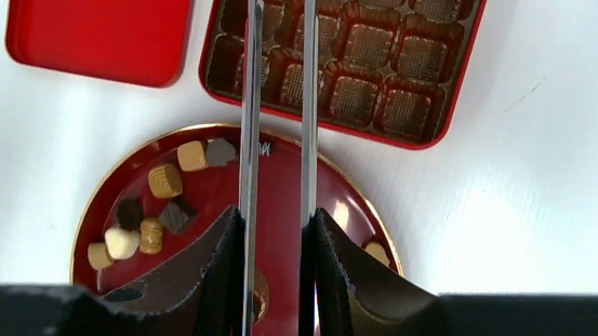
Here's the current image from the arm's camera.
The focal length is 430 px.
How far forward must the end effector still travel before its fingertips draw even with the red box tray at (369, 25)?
0.216 m.
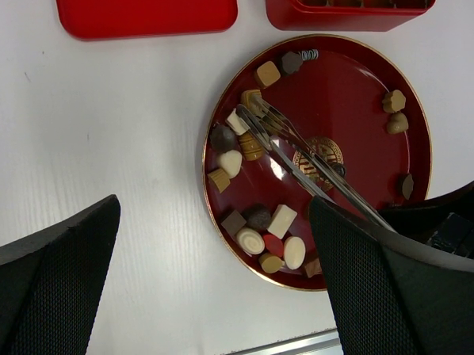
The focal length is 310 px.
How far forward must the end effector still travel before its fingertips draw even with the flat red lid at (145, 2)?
0.262 m.
